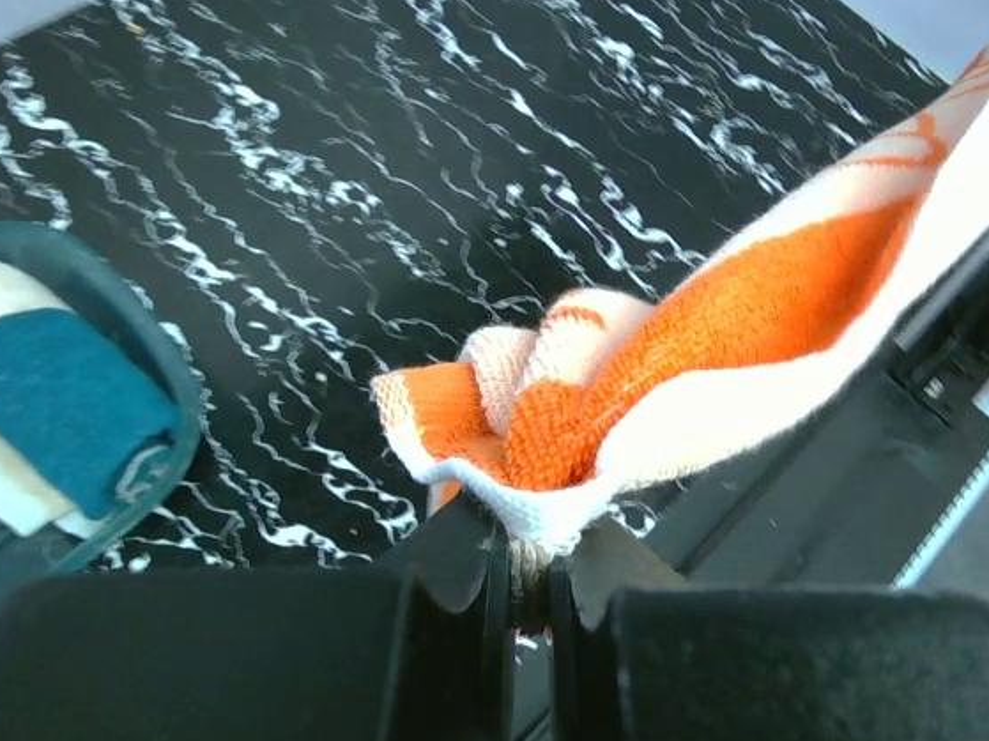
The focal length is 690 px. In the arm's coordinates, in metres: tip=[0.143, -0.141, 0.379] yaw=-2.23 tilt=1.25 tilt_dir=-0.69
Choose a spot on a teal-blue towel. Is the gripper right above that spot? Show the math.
Teal-blue towel: at (57, 389)
Spot straight below the gripper: (533, 458)
Offset right in the image ~ -0.273 m
Offset up in the image ~ 0.109 m
Image right, in the arm's axes = (cos(yaw), sin(yaw)) = (cos(-2.23), sin(-2.23)) = (-0.612, -0.790)
Image up, in the arm's axes = (-sin(yaw), cos(yaw)) = (0.790, -0.612)
Move = offset right * image right + offset up * image up = -0.273 * (-0.612, -0.790) + 0.109 * (0.790, -0.612) = (0.253, 0.149) m
Target = tip + move = (0.143, -0.141) + (0.253, 0.149) = (0.396, 0.008) m
Length of the move = sqrt(0.253**2 + 0.149**2) = 0.294 m
Lined up (within 0.02 m)? 0.294 >= 0.02, so no
